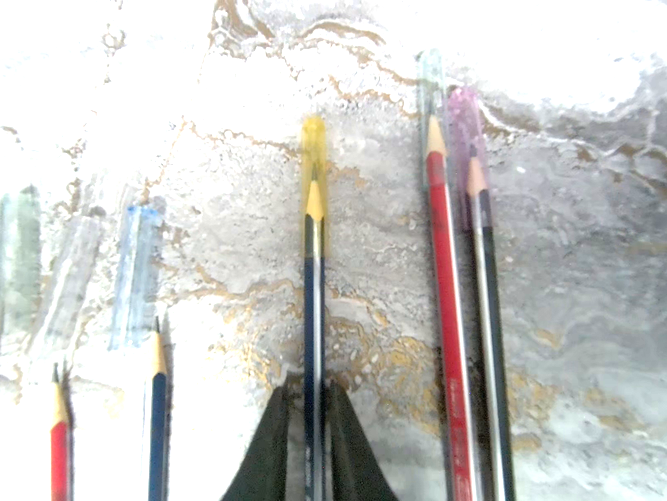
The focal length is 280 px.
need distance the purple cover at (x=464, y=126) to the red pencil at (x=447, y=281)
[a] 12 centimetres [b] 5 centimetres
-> [b]
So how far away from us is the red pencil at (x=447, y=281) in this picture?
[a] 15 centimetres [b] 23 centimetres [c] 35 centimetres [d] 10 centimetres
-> [d]
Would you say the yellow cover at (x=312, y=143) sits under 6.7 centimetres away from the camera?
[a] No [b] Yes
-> [a]
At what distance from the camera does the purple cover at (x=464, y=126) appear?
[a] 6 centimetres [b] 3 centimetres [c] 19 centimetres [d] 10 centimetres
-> [d]
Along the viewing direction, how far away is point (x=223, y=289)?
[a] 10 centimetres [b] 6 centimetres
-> [a]
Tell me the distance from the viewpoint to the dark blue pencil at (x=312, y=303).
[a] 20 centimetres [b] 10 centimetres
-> [b]
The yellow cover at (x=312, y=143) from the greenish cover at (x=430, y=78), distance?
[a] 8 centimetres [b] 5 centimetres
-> [b]
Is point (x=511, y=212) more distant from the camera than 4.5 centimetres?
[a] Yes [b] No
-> [a]
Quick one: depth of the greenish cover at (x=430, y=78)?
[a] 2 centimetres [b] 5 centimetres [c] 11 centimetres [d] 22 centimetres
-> [c]
